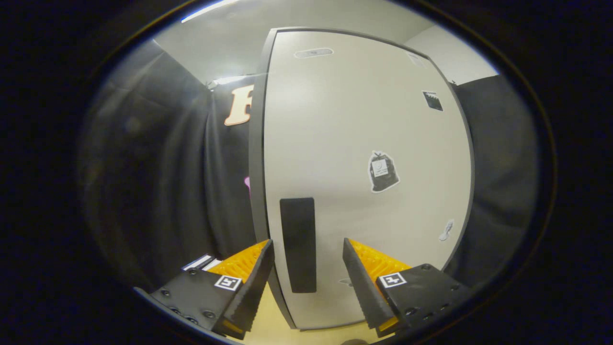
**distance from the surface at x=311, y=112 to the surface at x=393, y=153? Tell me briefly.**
roughly 10.2cm

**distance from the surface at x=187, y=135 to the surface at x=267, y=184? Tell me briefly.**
roughly 94.6cm

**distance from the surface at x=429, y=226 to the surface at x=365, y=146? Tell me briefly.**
roughly 14.6cm

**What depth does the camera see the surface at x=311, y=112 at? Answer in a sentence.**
Its depth is about 15.2cm.

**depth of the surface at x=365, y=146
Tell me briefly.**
Somewhere near 15.2cm.

